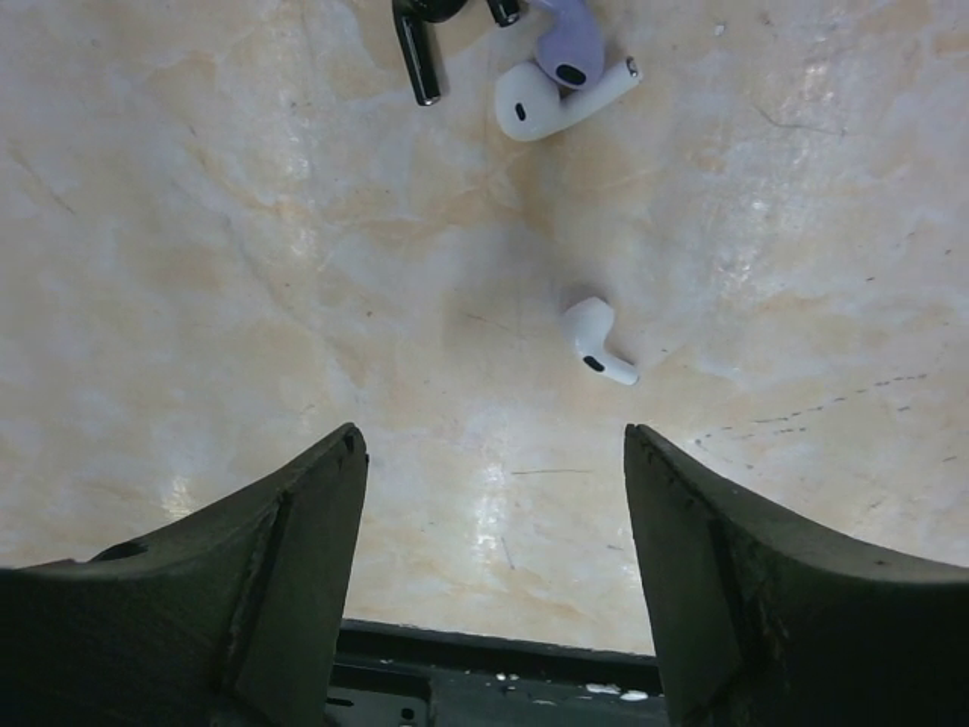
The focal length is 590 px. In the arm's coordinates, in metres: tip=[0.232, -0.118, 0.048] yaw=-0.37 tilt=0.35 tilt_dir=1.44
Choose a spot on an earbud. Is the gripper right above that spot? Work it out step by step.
Earbud: at (586, 321)
Where the gripper would land: (508, 362)
Gap right in the picture ≈ 0.022 m
Gap up in the picture ≈ 0.016 m
Picture right, in the arm's axes = (cos(yaw), sin(yaw)) = (cos(-0.37), sin(-0.37)) = (0.932, -0.362)
Picture up, in the arm's axes = (-sin(yaw), cos(yaw)) = (0.362, 0.932)
Move = gap right × picture right + gap up × picture up = 0.022 × (0.932, -0.362) + 0.016 × (0.362, 0.932) = (0.026, 0.007) m
Goal = tip + move = (0.232, -0.118) + (0.026, 0.007) = (0.258, -0.111) m
Distance to move = √(0.026² + 0.007²) = 0.027 m
Lined up (within 0.02 m)? 0.027 ≥ 0.02, so no
